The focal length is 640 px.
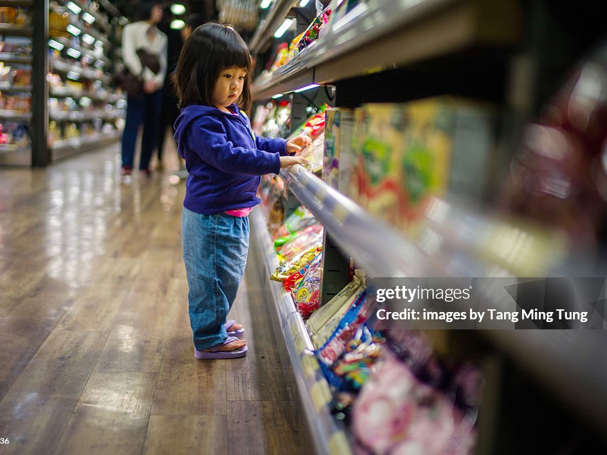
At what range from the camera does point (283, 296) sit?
1870 millimetres

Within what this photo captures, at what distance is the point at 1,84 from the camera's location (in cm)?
686

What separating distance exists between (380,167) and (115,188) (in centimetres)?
476

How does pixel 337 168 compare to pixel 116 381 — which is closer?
pixel 337 168

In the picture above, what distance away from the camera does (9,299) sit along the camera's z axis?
2.32 m

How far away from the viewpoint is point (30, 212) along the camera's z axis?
13.2ft

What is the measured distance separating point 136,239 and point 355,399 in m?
2.60

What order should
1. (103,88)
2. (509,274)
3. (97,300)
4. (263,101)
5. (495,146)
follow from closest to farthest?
(509,274), (495,146), (97,300), (263,101), (103,88)

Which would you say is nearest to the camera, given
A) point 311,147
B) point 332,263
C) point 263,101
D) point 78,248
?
point 332,263

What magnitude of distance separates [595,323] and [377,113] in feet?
1.96

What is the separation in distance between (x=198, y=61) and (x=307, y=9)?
1.03 meters

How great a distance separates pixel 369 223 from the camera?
881 mm

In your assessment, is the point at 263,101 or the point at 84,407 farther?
the point at 263,101

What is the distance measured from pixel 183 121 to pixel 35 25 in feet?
18.6

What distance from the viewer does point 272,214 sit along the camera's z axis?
2985mm

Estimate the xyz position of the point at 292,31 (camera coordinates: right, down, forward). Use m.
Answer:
(-0.07, -1.21, 3.93)

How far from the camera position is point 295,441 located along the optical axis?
57.4 inches

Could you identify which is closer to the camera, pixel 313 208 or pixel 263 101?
pixel 313 208

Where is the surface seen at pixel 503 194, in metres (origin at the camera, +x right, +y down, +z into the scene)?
(0.19, -0.03, 0.61)

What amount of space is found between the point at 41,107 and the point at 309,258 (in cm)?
566

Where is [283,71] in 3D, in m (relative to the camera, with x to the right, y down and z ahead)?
(-0.07, -0.51, 2.09)

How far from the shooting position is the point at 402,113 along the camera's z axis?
2.85ft

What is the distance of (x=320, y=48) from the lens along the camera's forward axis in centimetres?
123
